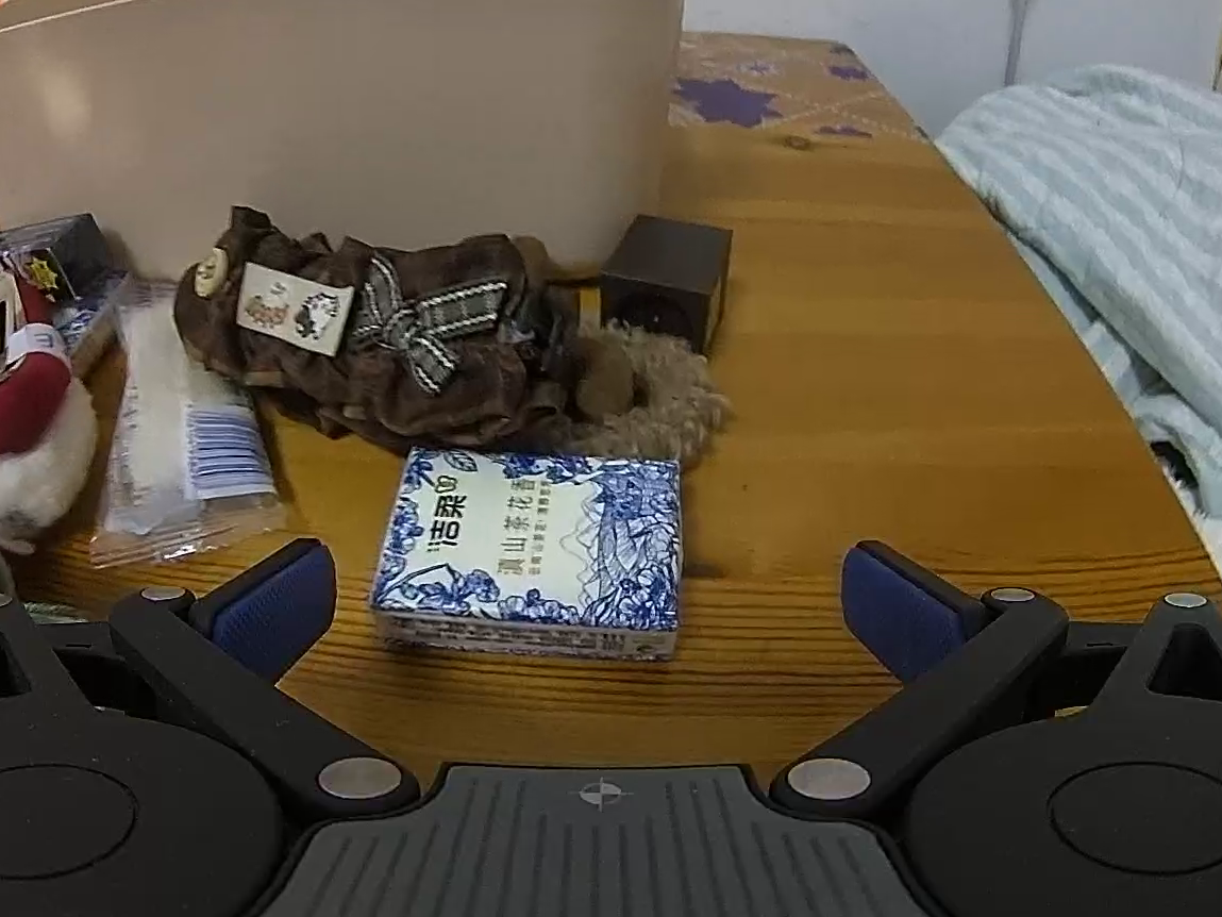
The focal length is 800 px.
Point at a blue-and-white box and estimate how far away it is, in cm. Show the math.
Position in the image: (529, 554)
Opposite edges: (380, 548), (683, 562)
Apparent span = √((683 − 380)² + (562 − 548)²) = 303 px
Actual span ≈ 6.5 cm
Distance from the camera = focal length × actual span ÷ apparent span = 800 × 6.5 ÷ 303 = 17.2 cm
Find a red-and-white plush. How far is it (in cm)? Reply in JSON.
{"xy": [7, 436], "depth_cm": 15.8}
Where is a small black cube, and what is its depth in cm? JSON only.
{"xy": [667, 281], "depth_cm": 22.6}
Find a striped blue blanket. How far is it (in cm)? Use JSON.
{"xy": [1220, 298], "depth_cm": 28.7}
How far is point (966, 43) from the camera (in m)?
0.55
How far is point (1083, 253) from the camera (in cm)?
33.3
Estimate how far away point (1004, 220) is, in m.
0.37
